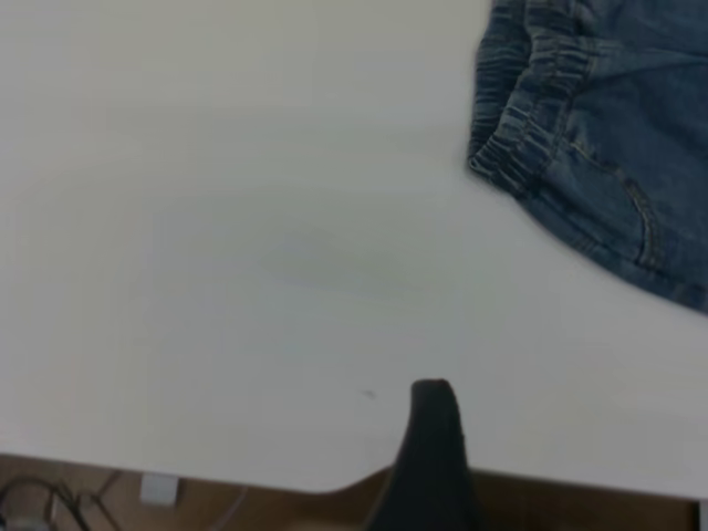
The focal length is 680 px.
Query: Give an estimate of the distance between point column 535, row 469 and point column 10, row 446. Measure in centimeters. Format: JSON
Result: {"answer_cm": 28.0}
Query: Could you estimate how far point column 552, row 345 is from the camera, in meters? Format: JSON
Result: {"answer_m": 0.409}
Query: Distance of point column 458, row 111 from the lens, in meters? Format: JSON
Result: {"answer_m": 0.459}
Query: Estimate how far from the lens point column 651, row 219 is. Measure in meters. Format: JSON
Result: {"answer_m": 0.431}
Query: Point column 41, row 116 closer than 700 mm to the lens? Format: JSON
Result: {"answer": true}
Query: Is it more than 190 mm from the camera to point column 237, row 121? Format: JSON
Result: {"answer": true}
